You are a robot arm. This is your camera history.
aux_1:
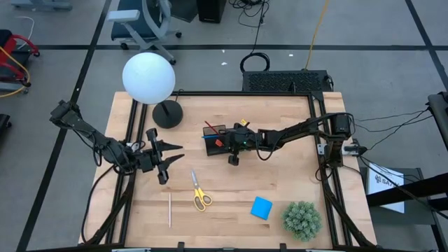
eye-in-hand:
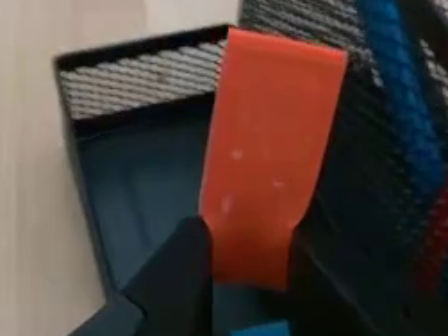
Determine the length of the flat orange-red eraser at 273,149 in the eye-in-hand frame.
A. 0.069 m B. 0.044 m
B

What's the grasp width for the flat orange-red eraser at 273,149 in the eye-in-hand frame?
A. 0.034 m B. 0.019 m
B

